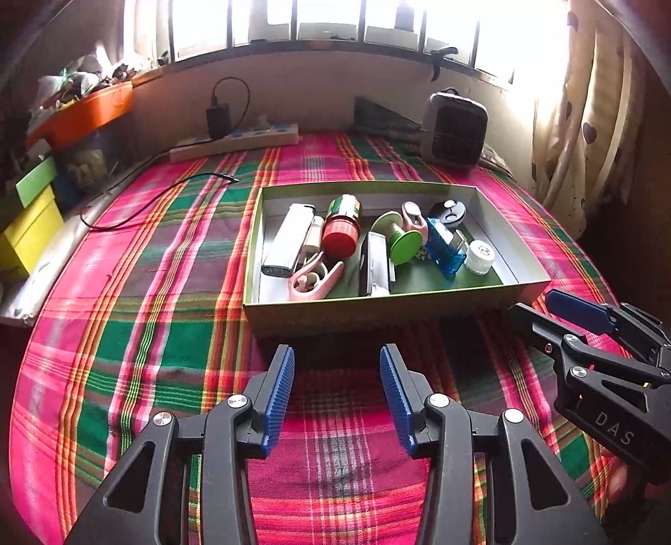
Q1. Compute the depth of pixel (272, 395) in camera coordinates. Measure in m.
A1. Approximately 0.082 metres.

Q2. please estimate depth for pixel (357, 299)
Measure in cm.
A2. It's 14.2 centimetres away.

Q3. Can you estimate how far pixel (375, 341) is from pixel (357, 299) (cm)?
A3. Around 4.0 centimetres.

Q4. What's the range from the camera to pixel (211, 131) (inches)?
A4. Roughly 15.2 inches from the viewpoint.

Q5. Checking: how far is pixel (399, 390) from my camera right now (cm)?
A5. Roughly 8.5 centimetres.

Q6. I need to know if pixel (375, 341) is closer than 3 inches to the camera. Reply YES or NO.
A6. NO.

